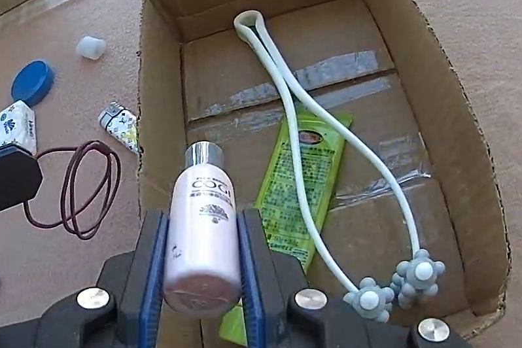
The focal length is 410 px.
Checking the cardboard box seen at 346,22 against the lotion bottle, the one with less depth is the lotion bottle.
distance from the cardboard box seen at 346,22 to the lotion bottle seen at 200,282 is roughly 23.9 centimetres
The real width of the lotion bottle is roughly 1.8 centimetres.
